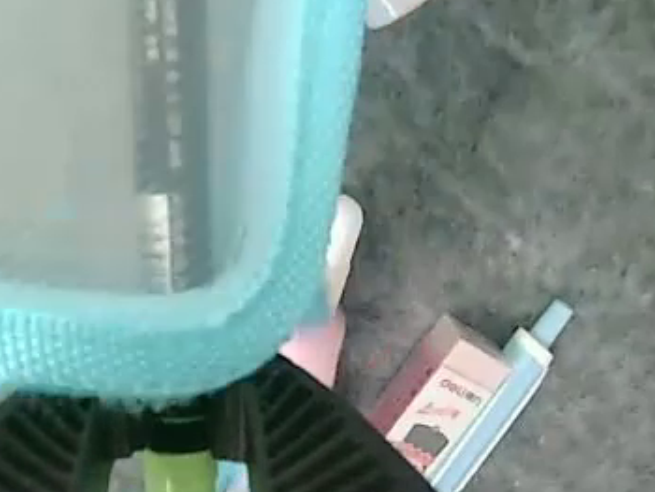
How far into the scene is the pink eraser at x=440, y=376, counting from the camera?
It's roughly 20.0 cm from the lens.

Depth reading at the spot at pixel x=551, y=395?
It's 22.2 cm away.

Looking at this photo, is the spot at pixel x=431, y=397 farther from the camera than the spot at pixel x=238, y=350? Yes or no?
yes

